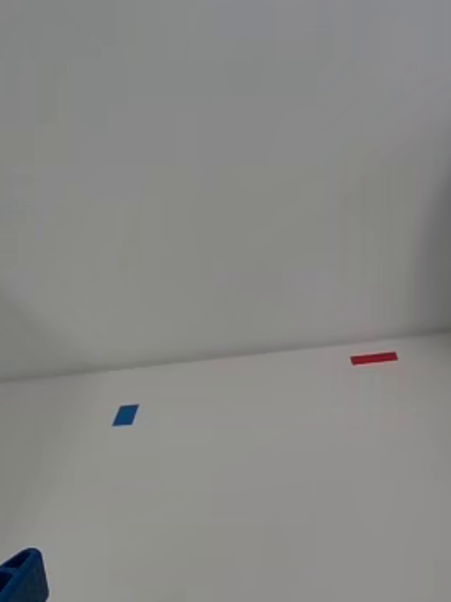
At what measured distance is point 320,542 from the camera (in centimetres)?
39.3

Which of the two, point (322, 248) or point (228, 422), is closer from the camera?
point (228, 422)

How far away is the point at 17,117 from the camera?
60.9 cm

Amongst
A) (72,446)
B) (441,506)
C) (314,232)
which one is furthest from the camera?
(314,232)

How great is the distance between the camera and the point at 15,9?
578 mm

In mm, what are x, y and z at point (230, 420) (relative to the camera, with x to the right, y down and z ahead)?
(4, 104, 556)

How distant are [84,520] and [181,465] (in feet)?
0.28

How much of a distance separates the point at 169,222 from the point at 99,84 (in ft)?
0.43

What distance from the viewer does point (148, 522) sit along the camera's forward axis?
17.34 inches

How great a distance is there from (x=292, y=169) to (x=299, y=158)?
0.01 m

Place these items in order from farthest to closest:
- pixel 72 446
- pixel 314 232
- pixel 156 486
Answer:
pixel 314 232, pixel 72 446, pixel 156 486

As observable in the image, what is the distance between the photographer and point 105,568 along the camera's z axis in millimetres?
404

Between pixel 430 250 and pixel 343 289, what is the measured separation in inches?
3.68

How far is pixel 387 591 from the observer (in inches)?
13.56

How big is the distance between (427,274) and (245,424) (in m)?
0.25

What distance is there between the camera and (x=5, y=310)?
2.222 ft

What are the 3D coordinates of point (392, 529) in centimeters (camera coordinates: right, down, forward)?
(10.7, 14.6, 39.3)

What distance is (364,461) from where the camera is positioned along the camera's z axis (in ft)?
1.53

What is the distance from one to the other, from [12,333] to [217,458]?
295 mm

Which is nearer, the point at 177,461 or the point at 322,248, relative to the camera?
the point at 177,461

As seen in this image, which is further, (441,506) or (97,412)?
(97,412)

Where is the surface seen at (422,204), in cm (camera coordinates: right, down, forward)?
(18.7, -9.2, 61.2)

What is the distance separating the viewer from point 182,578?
15.09 inches
